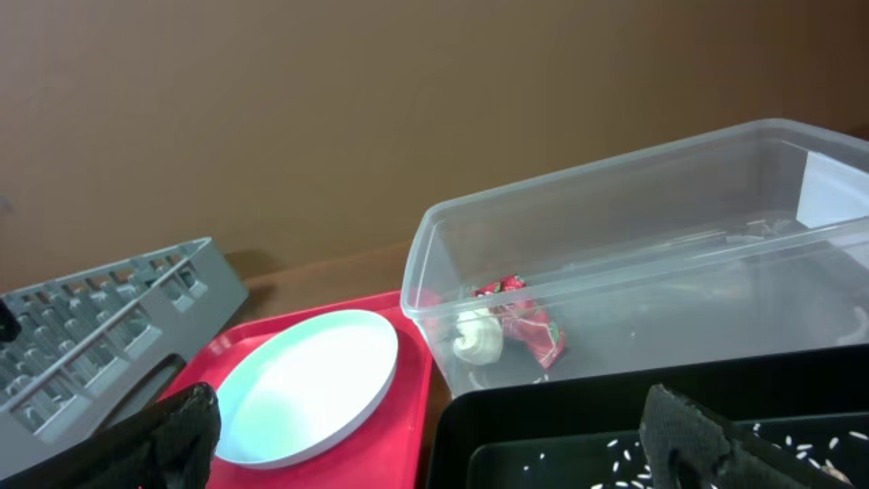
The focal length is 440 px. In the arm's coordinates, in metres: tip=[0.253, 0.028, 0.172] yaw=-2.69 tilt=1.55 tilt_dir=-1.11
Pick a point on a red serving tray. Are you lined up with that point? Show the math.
Red serving tray: pixel (372, 461)
Spot straight below the gripper: below the image
Offset right in the image: about -0.102 m
Offset up in the image: about 0.145 m
Image right, in the arm's axes = (cos(yaw), sin(yaw)) = (cos(-2.69), sin(-2.69)) = (-0.900, -0.436)
Image up, in the arm's axes = (-sin(yaw), cos(yaw)) = (0.436, -0.900)
Move = offset right * image right + offset up * image up = -0.102 * (-0.900, -0.436) + 0.145 * (0.436, -0.900) = (0.155, -0.086) m
New position = tip + move = (0.253, 0.028) + (0.155, -0.086) = (0.408, -0.058) m
Length of the move = sqrt(0.155^2 + (-0.086)^2) = 0.177 m
Lined up (within 0.02 m)? 0.177 >= 0.02, so no
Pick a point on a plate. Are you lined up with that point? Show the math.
Plate: pixel (306, 387)
Spot straight below the gripper: below the image
Offset right in the image: about -0.182 m
Offset up in the image: about 0.241 m
Image right, in the arm's axes = (cos(yaw), sin(yaw)) = (cos(-2.69), sin(-2.69)) = (-0.900, -0.436)
Image up, in the arm's axes = (-sin(yaw), cos(yaw)) = (0.436, -0.900)
Move = offset right * image right + offset up * image up = -0.182 * (-0.900, -0.436) + 0.241 * (0.436, -0.900) = (0.269, -0.138) m
New position = tip + move = (0.253, 0.028) + (0.269, -0.138) = (0.522, -0.110) m
Length of the move = sqrt(0.269^2 + (-0.138)^2) = 0.302 m
Lined up (within 0.02 m)? 0.302 >= 0.02, so no
